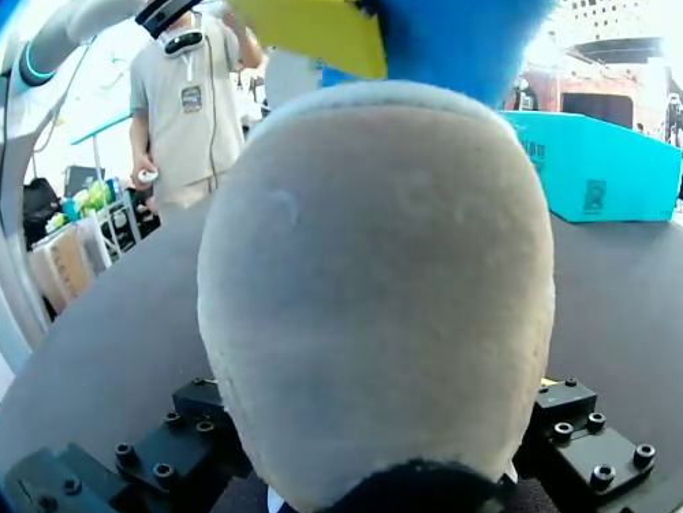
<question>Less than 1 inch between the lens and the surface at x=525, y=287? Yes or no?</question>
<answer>no</answer>
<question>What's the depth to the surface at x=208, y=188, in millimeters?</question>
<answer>901</answer>
